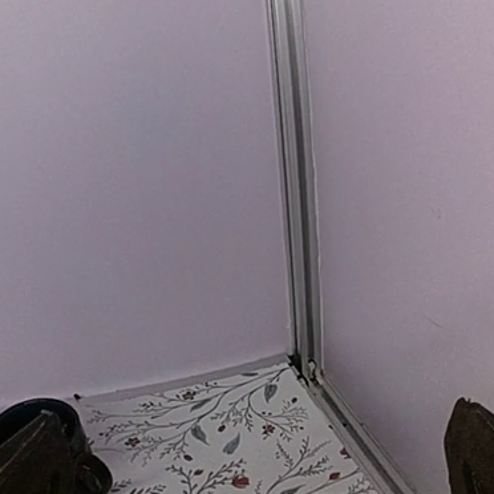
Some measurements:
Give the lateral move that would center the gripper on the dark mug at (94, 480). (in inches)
Left: 5.4 in.

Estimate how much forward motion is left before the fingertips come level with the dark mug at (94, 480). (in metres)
Roughly 0.132 m.

